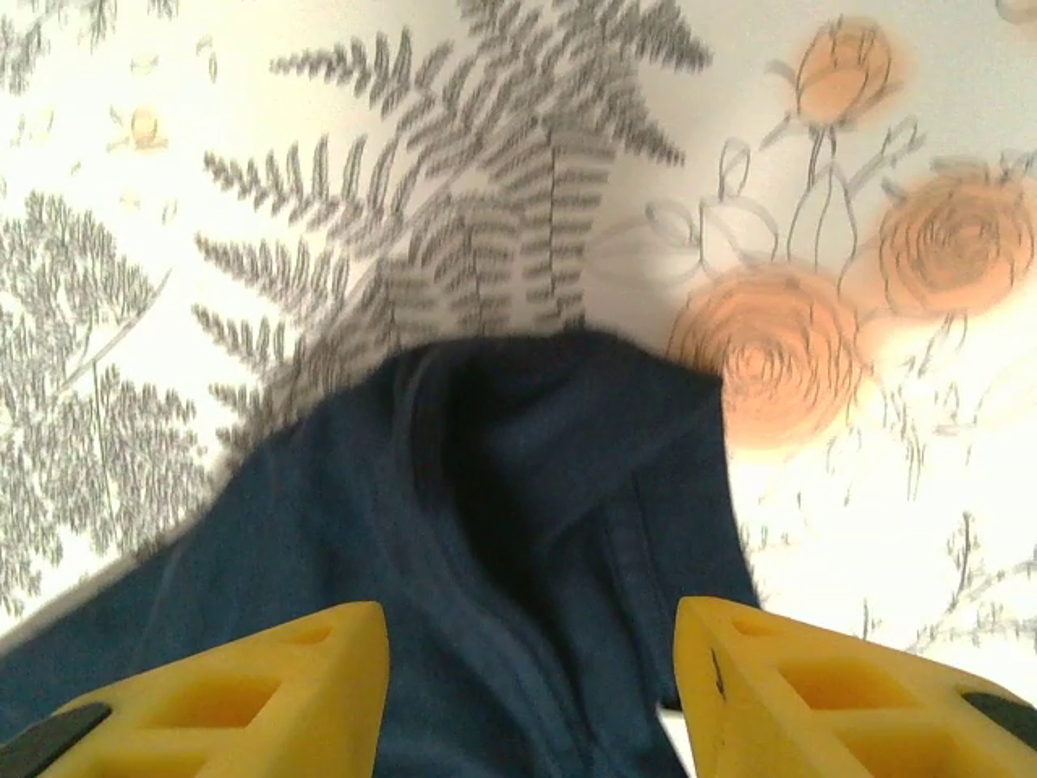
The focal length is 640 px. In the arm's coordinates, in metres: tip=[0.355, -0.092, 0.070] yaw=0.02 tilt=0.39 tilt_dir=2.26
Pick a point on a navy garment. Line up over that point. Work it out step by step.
Navy garment: pixel (524, 493)
Spot straight below the gripper: (582, 519)
Error right in the image ≈ -0.013 m
Error up in the image ≈ 0.005 m
Image right, in the arm's axes = (cos(yaw), sin(yaw)) = (cos(0.02), sin(0.02)) = (1.000, 0.020)
Image up, in the arm's axes = (-sin(yaw), cos(yaw)) = (-0.020, 1.000)
Move = error right × image right + error up × image up = -0.013 × (1.000, 0.020) + 0.005 × (-0.020, 1.000) = (-0.013, 0.005) m
Goal = tip + move = (0.355, -0.092) + (-0.013, 0.005) = (0.342, -0.087) m
Distance to move = √((-0.013)² + 0.005²) = 0.014 m
Lined up before moving (within 0.02 m)? 0.014 < 0.02, so yes
